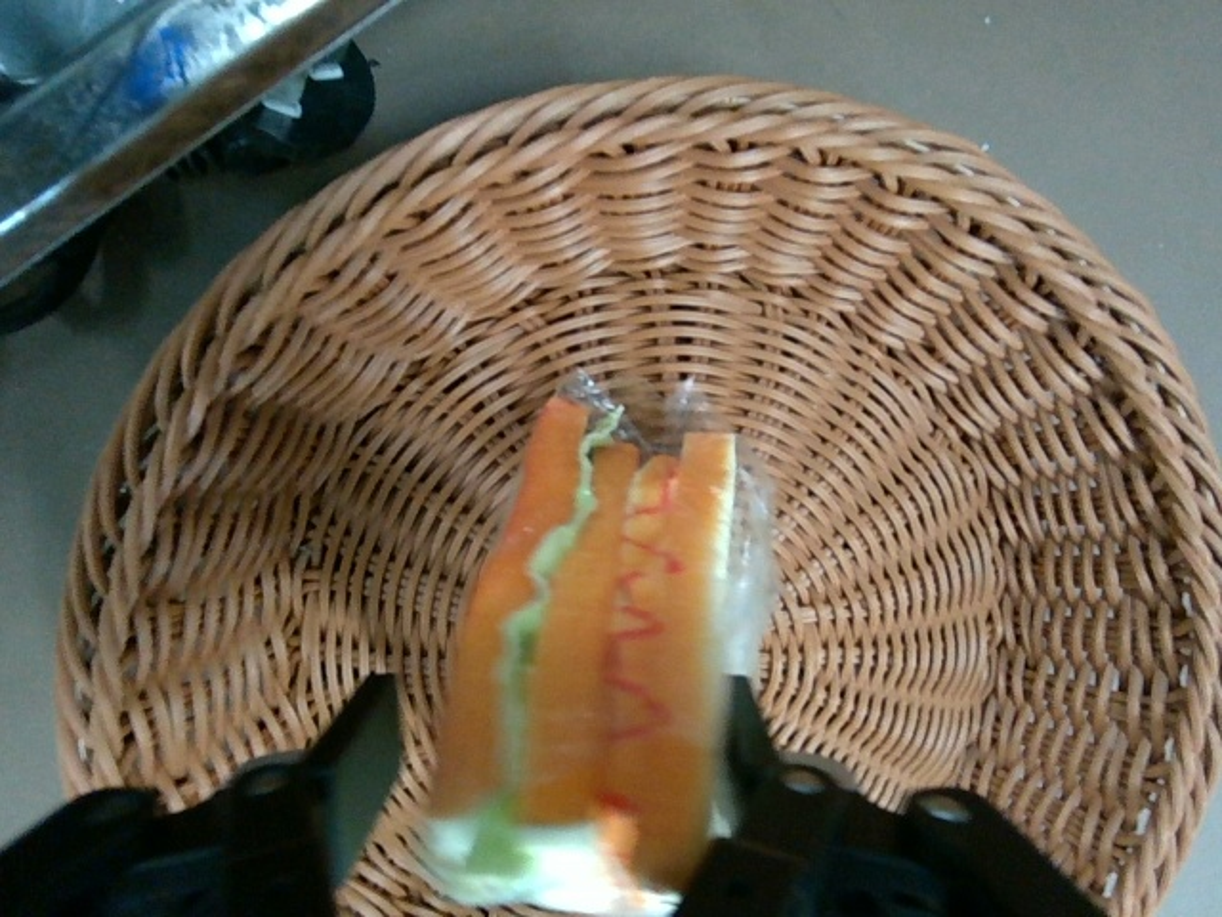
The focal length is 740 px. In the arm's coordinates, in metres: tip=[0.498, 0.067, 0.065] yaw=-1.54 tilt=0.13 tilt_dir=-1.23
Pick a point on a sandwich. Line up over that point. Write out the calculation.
Sandwich: at (602, 652)
Going straight down, the gripper lands at: (561, 705)
Error right in the image ≈ 0.006 m
Error up in the image ≈ 0.026 m
Image right, in the arm's axes = (cos(yaw), sin(yaw)) = (cos(-1.54), sin(-1.54)) = (0.031, -1.000)
Image up, in the arm's axes = (-sin(yaw), cos(yaw)) = (1.000, 0.031)
Move = error right × image right + error up × image up = 0.006 × (0.031, -1.000) + 0.026 × (1.000, 0.031) = (0.026, -0.005) m
Goal = tip + move = (0.498, 0.067) + (0.026, -0.005) = (0.524, 0.062) m
Distance to move = √(0.026² + (-0.005)²) = 0.026 m
Lined up before moving (within 0.02 m)? 0.026 ≥ 0.02, so no
